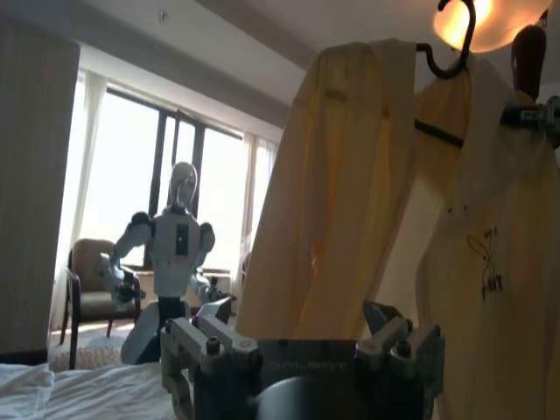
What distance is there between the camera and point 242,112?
3.714 m

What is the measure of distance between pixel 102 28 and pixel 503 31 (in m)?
3.231

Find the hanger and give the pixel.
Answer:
(464,59)

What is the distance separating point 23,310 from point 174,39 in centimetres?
230.1

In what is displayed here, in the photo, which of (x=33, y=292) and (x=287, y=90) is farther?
(x=287, y=90)

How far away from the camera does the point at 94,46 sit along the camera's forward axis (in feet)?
8.833

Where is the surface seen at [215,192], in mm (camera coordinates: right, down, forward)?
(-1169, -257, 4806)

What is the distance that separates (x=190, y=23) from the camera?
2622 mm

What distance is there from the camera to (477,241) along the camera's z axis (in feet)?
1.329

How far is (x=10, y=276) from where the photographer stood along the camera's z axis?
2.398 meters

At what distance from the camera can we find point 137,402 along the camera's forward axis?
1.121 metres

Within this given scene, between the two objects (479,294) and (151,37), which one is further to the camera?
(151,37)

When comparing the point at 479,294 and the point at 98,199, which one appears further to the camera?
the point at 98,199

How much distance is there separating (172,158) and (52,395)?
3421mm

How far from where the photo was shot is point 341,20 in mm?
2535

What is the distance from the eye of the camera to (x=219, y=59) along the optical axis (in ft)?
10.266

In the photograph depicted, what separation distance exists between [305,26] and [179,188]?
175.1 cm

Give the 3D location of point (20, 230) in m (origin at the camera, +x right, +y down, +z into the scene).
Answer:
(-2.303, 0.114, 2.455)
